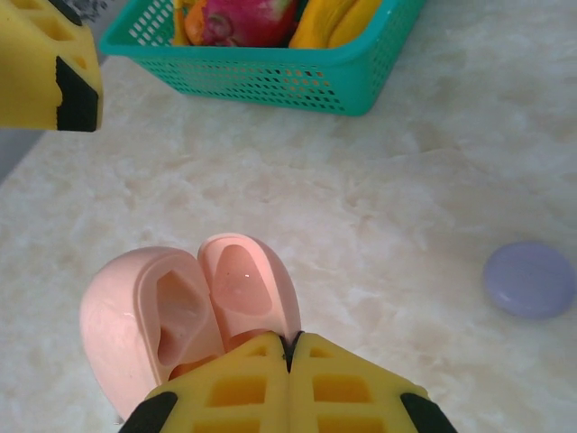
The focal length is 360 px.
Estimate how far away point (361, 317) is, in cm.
26.2
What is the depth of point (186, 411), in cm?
5.8
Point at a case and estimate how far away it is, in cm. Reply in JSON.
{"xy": [180, 306], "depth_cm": 8.5}
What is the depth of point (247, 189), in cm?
36.3
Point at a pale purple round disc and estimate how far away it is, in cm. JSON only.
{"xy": [529, 279], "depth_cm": 21.5}
